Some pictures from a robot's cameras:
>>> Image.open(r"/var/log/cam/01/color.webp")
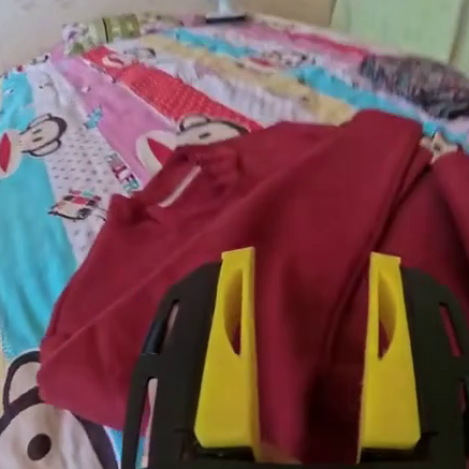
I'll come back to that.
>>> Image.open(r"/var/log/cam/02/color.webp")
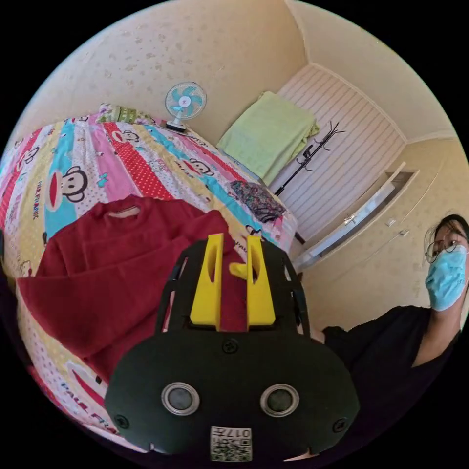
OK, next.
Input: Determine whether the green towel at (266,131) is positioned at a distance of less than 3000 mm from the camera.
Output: Yes.
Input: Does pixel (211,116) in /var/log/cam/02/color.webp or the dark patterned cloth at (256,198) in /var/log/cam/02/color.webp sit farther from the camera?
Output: Pixel (211,116) in /var/log/cam/02/color.webp.
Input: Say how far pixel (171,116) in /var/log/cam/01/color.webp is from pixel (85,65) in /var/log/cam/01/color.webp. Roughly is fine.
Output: Roughly 816 mm.
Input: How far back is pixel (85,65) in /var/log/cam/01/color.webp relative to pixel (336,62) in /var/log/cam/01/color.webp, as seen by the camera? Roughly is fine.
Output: Roughly 198 mm.
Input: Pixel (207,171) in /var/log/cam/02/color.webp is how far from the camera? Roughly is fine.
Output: Roughly 897 mm.
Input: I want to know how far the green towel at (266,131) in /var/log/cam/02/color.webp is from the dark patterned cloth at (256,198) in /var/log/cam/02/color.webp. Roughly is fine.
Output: Roughly 1876 mm.
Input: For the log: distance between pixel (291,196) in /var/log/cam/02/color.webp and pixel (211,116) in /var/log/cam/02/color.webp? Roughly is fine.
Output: Roughly 2183 mm.
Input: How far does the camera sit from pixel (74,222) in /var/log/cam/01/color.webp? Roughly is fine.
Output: Roughly 428 mm.
